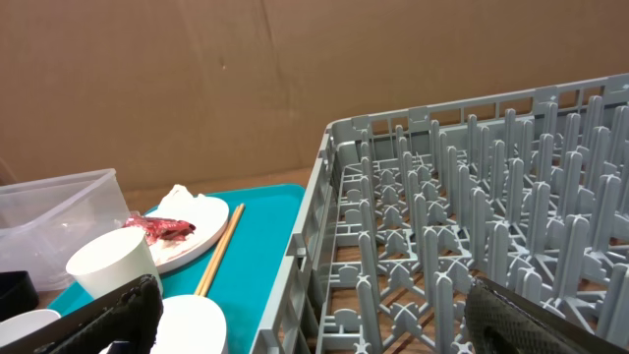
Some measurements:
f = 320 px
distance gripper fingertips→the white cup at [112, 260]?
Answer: Measured from the fingertips, the white cup at [112, 260] is 32.7 centimeters away.
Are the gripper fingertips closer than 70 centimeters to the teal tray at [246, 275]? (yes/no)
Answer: Yes.
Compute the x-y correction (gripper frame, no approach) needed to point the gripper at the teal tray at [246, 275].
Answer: The alignment correction needed for the teal tray at [246, 275] in the gripper frame is 8.2 centimeters left and 20.2 centimeters down.
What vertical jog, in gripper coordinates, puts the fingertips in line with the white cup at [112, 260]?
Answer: The gripper's vertical error to the white cup at [112, 260], expressed in its own frame, is 15.1 centimeters down.
